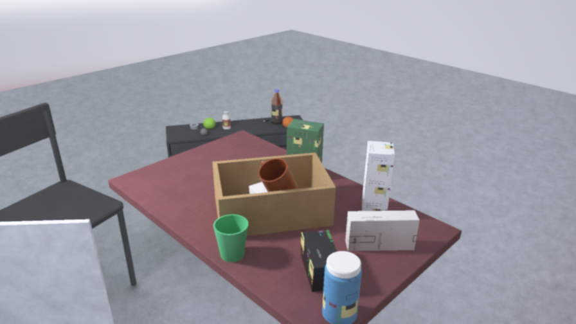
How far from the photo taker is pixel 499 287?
226.4cm

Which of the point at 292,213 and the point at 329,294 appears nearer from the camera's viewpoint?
the point at 329,294

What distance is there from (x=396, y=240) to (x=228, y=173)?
0.499m

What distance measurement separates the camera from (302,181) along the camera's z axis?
1.388 meters

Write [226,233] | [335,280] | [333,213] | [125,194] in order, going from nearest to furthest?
[335,280], [226,233], [333,213], [125,194]

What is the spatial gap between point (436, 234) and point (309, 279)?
39.0cm

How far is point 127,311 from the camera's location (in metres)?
2.103

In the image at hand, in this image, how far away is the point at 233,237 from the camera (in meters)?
1.067

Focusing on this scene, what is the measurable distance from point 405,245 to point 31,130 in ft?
5.510

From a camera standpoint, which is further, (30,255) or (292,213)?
(30,255)

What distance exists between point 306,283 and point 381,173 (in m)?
0.357

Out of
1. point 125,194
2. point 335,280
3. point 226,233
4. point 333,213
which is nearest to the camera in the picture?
point 335,280

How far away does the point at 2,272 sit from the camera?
1.485 meters

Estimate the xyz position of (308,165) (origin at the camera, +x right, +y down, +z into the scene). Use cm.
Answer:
(6.1, 1.0, 136.7)

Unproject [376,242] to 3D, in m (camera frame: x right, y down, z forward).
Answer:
(0.218, 0.197, 1.144)

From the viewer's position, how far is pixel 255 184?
1.300m

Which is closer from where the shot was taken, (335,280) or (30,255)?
(335,280)

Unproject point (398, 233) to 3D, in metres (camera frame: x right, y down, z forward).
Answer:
(0.269, 0.175, 1.135)

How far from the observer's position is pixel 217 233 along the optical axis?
1.073 m

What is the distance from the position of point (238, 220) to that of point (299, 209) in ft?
0.542

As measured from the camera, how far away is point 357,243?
1145 millimetres

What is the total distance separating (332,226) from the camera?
1.245 metres

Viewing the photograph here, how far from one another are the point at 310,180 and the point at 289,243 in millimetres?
268
